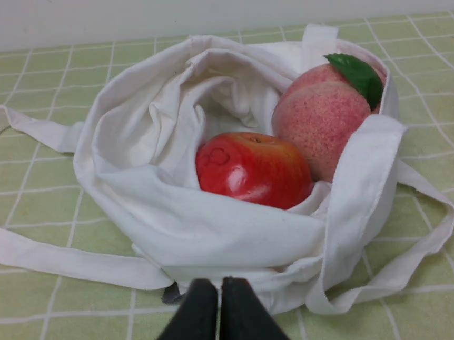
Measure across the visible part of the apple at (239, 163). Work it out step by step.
Real size ≈ 6.9 cm
Edge pixels: (196, 154), (313, 181)
Size in the image = sqrt((313 - 196)^2 + (181 - 154)^2) = 120 px
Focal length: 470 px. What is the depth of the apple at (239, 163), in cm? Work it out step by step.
Distance from the camera = focal length * real size / size in the image = 470 * 6.9 / 120 = 27.0 cm
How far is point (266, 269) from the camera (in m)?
0.237
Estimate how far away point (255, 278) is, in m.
0.235
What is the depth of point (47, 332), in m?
0.270
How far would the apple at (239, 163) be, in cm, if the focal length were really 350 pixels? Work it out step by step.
Distance from the camera = focal length * real size / size in the image = 350 * 6.9 / 120 = 20.1 cm
